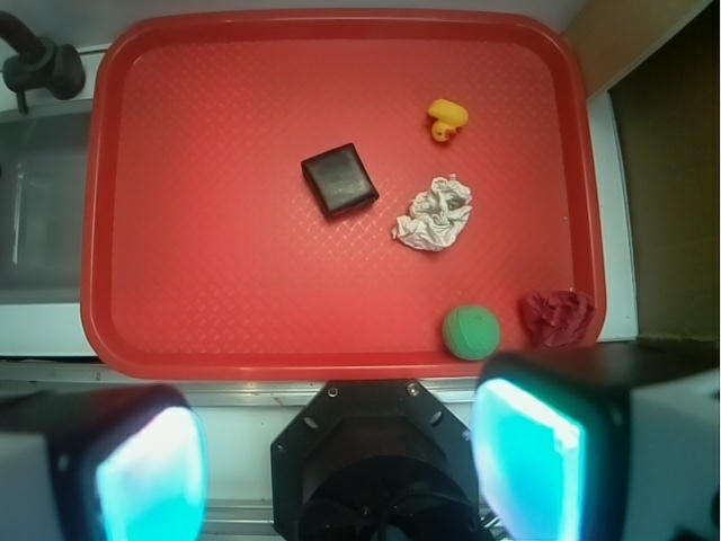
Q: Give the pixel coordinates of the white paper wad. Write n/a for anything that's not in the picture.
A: (x=435, y=213)
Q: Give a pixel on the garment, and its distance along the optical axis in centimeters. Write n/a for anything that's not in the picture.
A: n/a
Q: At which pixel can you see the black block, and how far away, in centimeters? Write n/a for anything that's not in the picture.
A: (x=339, y=179), 29.2 centimetres
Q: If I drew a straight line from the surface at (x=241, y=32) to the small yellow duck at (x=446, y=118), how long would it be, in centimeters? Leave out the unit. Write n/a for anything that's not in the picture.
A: 19.7
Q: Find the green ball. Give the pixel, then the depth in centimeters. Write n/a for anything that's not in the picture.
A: (x=471, y=334), 28.1 centimetres
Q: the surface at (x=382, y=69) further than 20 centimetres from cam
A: Yes
